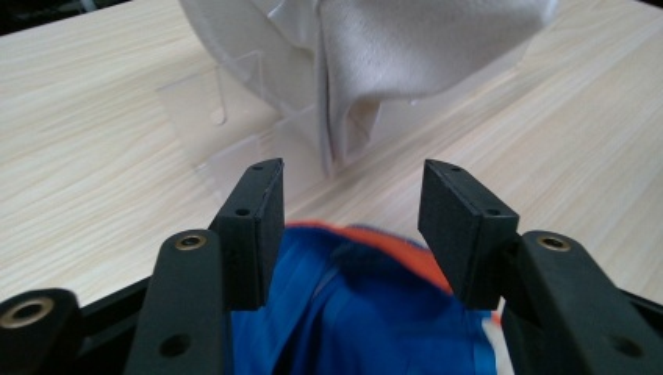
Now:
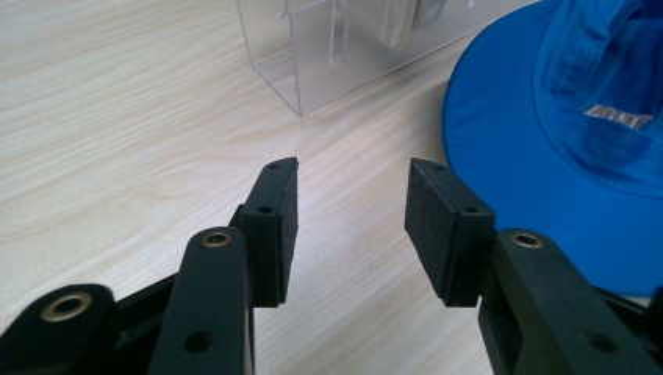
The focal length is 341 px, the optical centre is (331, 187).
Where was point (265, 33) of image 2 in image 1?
[204, 142]
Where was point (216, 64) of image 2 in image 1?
[158, 168]
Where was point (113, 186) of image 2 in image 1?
hidden
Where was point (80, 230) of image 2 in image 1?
out of view
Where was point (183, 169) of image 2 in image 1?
hidden
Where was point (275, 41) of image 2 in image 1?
[217, 146]
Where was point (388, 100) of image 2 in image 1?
[329, 208]
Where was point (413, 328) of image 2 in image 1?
out of view
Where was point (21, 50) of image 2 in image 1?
out of view
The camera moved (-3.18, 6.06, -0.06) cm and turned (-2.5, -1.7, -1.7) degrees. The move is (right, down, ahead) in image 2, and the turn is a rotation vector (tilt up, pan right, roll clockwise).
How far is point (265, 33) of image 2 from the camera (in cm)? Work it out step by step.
Match in image 1: (204, 142)
Lens distortion: small
With the camera's turn undone = (204, 142) rotated by (2.5, 1.7, 1.7) degrees = (216, 124)
Disparity in y = 124 − 33 = 91 px
Pixels from centre = 124 − 187 = -63 px
Depth = (focal length × move down − pixels from centre × move ahead) / disparity = (341 × 6.06 − (-63) × (-0.06)) / 91 = (2066.46 − 3.78) / 91 = 2062.68 / 91 = 22.7 cm
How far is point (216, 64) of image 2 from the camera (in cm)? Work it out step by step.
Match in image 1: (158, 168)
Lens distortion: small
With the camera's turn undone = (158, 168) rotated by (2.5, 1.7, 1.7) degrees = (171, 148)
Disparity in y = 148 − 64 = 84 px
Pixels from centre = 148 − 187 = -39 px
Depth = (focal length × move down − pixels from centre × move ahead) / disparity = (341 × 6.06 − (-39) × (-0.06)) / 84 = (2066.46 − 2.34) / 84 = 2064.12 / 84 = 24.6 cm
